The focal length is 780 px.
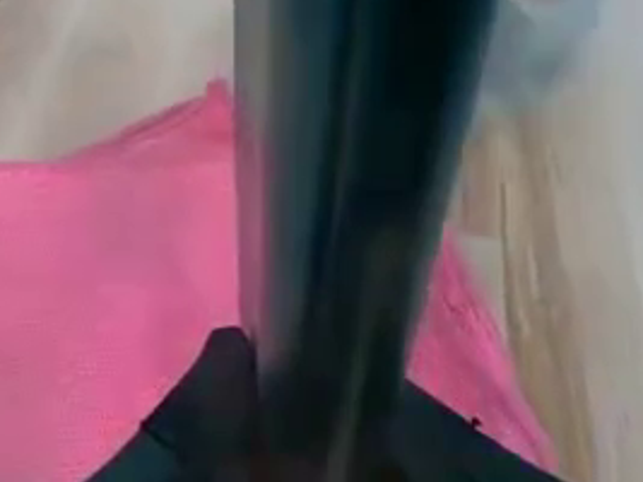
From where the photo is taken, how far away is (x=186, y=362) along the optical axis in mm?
228

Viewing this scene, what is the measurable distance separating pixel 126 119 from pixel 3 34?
0.247 ft

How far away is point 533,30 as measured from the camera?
1.150 ft

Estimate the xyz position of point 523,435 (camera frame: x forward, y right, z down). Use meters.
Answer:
(0.231, 0.056, 0.055)

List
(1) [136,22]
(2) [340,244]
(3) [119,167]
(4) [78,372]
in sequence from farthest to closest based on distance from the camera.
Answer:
(1) [136,22]
(3) [119,167]
(4) [78,372]
(2) [340,244]

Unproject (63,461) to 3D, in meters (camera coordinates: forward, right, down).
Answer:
(0.207, -0.071, 0.061)

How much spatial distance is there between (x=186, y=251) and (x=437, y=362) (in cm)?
8.6

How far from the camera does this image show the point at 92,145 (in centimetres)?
28.1

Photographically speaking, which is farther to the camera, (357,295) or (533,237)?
(533,237)

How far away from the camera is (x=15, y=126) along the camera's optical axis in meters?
0.284

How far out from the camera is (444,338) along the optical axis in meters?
0.246

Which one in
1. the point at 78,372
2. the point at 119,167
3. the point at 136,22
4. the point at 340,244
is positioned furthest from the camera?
the point at 136,22

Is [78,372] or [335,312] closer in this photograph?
[335,312]

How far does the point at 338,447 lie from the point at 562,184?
0.785ft

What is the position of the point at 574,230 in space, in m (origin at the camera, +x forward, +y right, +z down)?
(0.282, 0.086, -0.004)

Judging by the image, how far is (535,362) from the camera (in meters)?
0.248

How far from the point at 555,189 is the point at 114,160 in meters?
0.159

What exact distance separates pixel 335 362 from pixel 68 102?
0.255 meters

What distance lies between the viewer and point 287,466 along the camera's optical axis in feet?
0.257

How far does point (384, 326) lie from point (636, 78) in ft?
0.998

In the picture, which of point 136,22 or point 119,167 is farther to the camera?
point 136,22

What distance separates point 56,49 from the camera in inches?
12.31

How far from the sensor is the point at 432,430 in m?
0.077
